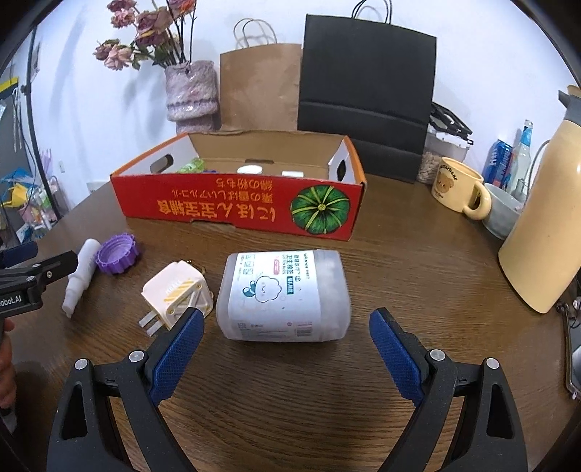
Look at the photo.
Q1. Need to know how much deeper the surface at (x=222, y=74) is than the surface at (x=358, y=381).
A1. About 28 centimeters further away.

